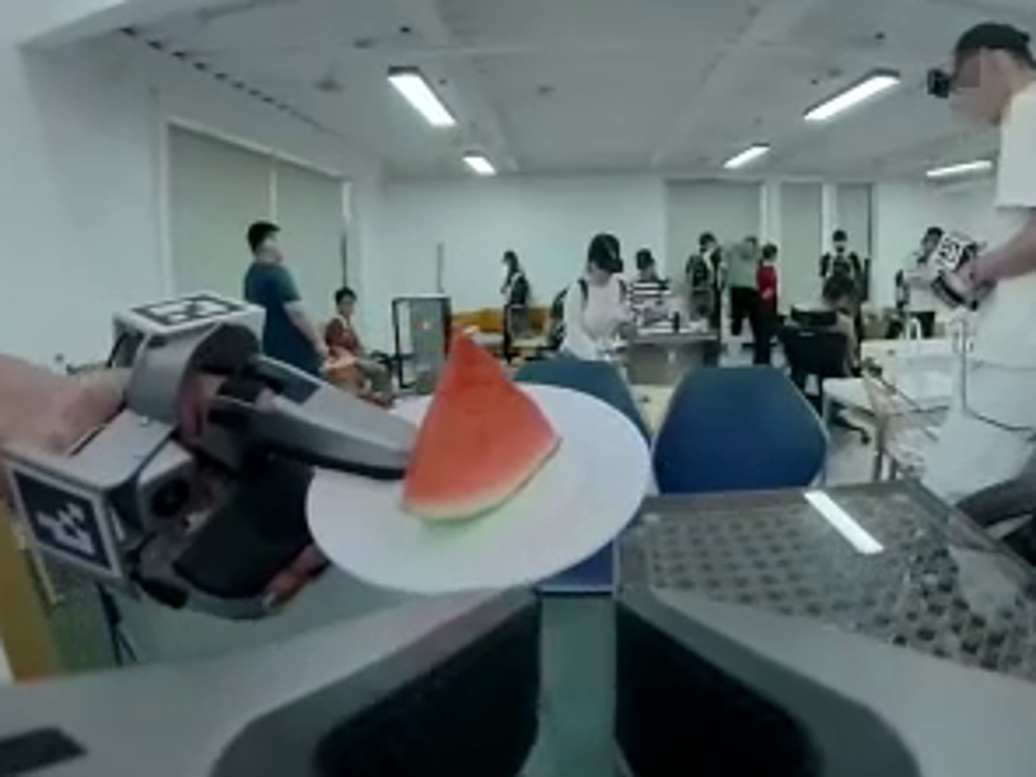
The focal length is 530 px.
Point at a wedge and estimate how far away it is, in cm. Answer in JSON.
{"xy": [477, 446], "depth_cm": 21.7}
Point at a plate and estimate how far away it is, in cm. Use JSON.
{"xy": [575, 495], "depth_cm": 22.0}
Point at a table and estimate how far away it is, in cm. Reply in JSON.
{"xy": [887, 572], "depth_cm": 71.9}
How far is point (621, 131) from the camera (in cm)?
525.3
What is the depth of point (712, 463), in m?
1.279
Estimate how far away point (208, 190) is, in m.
3.633
